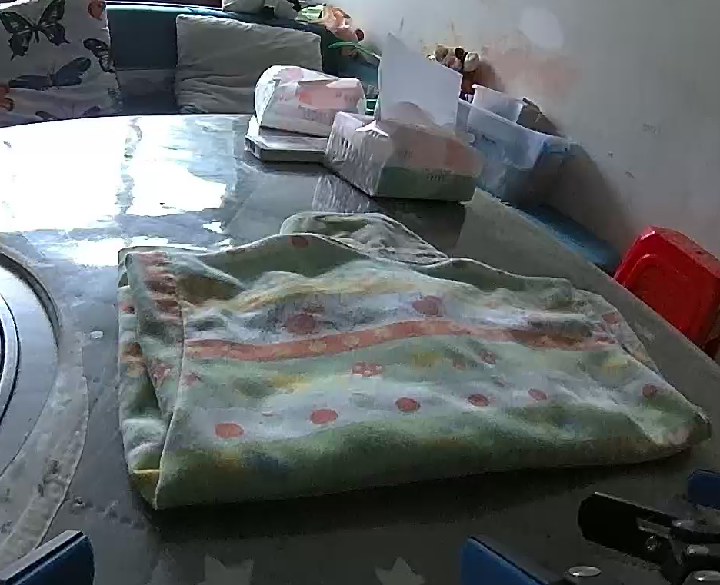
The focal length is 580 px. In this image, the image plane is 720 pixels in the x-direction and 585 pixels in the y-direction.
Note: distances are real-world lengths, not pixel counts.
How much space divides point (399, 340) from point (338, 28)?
2.42m

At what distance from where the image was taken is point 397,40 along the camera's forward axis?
0.48 m

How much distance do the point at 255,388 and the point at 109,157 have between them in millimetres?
321

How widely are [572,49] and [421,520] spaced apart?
6.373ft

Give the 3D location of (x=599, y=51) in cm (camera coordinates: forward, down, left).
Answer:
(166.9, -82.6, -80.9)

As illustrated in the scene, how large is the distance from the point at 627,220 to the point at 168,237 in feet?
5.53

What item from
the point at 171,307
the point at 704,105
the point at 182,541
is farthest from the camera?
the point at 704,105

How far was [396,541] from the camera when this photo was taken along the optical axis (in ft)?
0.61

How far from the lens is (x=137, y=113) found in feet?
5.72

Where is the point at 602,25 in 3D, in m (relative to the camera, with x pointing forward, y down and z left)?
(1.639, -0.917, -0.824)

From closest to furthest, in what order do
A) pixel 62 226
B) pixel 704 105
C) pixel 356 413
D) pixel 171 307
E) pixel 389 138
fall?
pixel 356 413, pixel 171 307, pixel 62 226, pixel 389 138, pixel 704 105

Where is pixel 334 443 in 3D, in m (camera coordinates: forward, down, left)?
(0.190, 0.051, 0.008)

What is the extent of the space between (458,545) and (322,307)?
123mm

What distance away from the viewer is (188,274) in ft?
0.84

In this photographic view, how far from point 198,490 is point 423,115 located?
1.459 feet

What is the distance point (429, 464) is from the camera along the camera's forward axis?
0.20 meters

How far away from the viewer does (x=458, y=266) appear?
1.173ft

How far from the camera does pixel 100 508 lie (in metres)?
0.16

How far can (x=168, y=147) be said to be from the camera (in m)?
0.49

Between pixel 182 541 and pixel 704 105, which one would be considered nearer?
pixel 182 541

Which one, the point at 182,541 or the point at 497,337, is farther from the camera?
the point at 497,337

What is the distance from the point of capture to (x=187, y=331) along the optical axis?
0.23m
